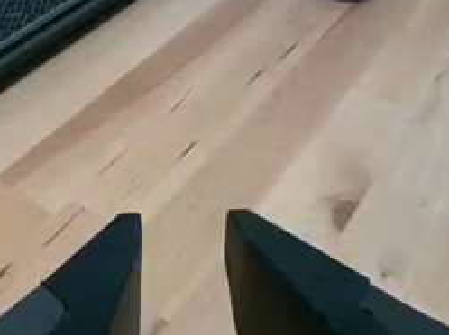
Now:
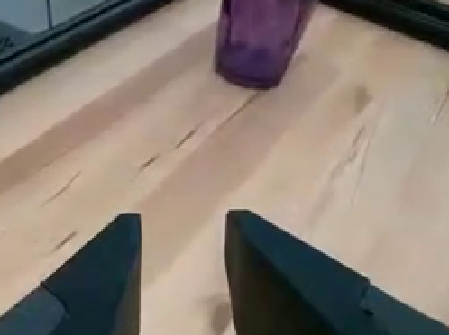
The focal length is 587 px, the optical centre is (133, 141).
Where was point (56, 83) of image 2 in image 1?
[155, 7]
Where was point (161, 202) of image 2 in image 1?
[272, 112]
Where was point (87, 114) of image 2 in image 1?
[189, 34]
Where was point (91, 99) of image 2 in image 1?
[190, 21]
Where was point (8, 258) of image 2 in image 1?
[136, 168]
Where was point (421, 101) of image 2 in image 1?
out of view
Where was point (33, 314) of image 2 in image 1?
on the gripper
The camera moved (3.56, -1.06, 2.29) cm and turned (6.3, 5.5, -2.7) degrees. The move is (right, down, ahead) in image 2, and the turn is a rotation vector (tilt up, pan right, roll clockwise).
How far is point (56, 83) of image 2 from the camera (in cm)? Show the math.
Same point in image 1: (155, 7)
Lens distortion: small
With the camera's turn undone = (155, 7) rotated by (-6.3, -5.5, 2.7) degrees = (103, 73)
Disparity in x = 103 - 56 = 47 px
Pixels from centre = 103 - 133 = -30 px
Depth = (focal length · move right - pixels from centre · move ahead) / disparity = (587 · 3.56 - (-30) · 2.29) / 47 = (2089.72 - (-68.7)) / 47 = 2158.42 / 47 = 45.9 cm
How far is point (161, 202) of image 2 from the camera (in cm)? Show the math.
Same point in image 1: (272, 112)
Lens distortion: small
With the camera's turn undone = (272, 112) rotated by (-6.3, -5.5, 2.7) degrees = (213, 182)
Disparity in x = 213 - 161 = 52 px
Pixels from centre = 213 - 133 = 80 px
Depth = (focal length · move right - pixels from centre · move ahead) / disparity = (587 · 3.56 - 80 · 2.29) / 52 = (2089.72 - 183.2) / 52 = 1906.52 / 52 = 36.7 cm
